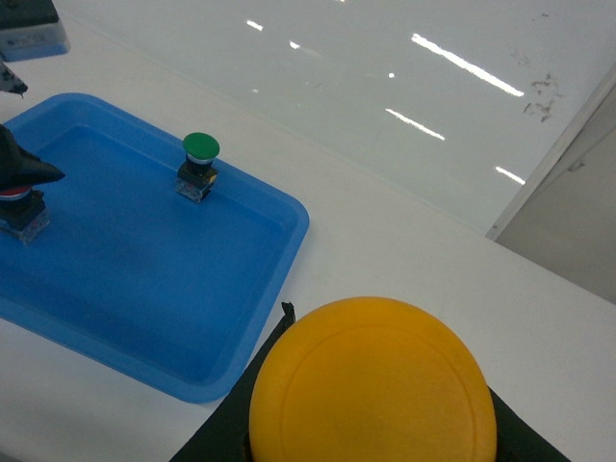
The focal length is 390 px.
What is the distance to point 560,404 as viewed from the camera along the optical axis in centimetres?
47.6

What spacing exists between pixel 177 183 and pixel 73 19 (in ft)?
1.217

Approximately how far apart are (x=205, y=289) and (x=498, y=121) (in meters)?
0.483

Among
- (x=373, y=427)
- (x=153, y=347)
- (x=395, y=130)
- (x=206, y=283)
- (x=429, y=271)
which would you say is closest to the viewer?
(x=373, y=427)

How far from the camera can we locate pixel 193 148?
1.299ft

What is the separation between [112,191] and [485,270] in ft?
1.676

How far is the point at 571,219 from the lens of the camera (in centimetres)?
62.9

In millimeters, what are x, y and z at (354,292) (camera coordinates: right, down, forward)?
(50, 59, 459)

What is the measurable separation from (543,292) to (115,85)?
69.5cm

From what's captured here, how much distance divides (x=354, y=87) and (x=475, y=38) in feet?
0.581

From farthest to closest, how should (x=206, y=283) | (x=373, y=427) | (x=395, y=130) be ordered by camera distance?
(x=395, y=130) → (x=206, y=283) → (x=373, y=427)

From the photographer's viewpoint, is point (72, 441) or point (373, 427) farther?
point (72, 441)

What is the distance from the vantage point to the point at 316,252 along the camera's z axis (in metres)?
0.472

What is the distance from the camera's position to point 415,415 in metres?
0.062

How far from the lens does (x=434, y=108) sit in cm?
57.2

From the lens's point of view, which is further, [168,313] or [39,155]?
[39,155]

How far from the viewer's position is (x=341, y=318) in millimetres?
68

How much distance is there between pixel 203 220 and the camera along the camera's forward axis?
438 millimetres

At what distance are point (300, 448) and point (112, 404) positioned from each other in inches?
11.94

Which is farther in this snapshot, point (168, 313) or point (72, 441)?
point (168, 313)

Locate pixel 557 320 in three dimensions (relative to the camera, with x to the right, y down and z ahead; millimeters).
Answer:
(365, 115, 568)

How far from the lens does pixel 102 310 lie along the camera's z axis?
339mm

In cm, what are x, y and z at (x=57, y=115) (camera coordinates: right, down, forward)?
(-28.3, -14.3, 42.7)
